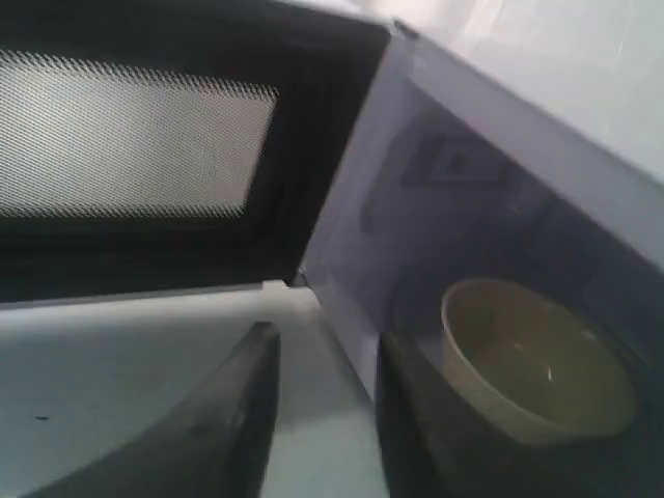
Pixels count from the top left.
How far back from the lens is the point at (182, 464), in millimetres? 64 mm.
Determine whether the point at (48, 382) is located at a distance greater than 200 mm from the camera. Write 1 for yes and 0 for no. 1
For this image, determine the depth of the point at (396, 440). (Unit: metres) 0.095 m.
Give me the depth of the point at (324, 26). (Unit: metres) 0.292 m.
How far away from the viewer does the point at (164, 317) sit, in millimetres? 401 mm.
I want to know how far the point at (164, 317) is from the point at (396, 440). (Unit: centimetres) 33.9 cm.
